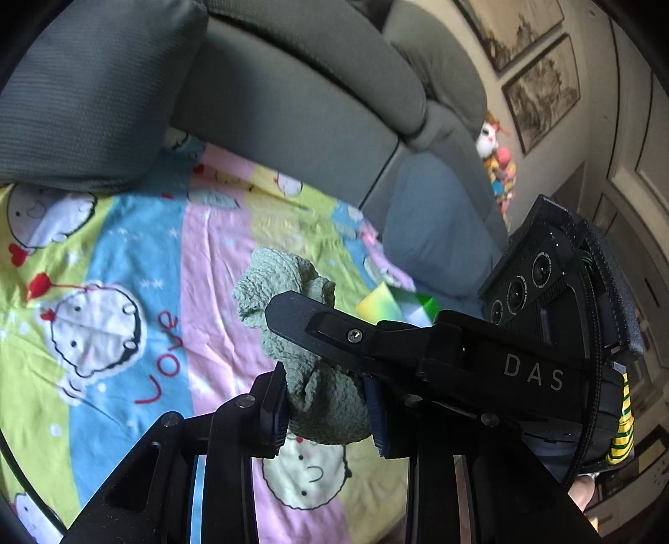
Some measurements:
closer to camera (the spot at pixel <388, 174> vs the spot at pixel <152, 232>):
spot at pixel <152, 232>
the spot at pixel <434, 239> observed depth (inches):
26.1
lens-to-grey sofa backrest near <302, 84> distance (inches):
17.1
bunched green knitted cloth pixel:
<277, 275>
